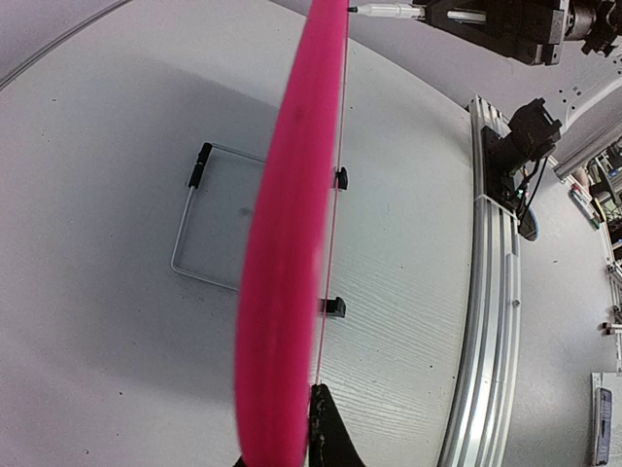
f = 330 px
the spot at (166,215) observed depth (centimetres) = 31
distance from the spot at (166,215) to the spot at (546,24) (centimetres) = 37
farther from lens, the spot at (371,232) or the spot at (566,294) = spot at (566,294)
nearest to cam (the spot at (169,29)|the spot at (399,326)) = spot at (399,326)
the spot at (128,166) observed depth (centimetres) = 32
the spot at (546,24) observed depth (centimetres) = 16
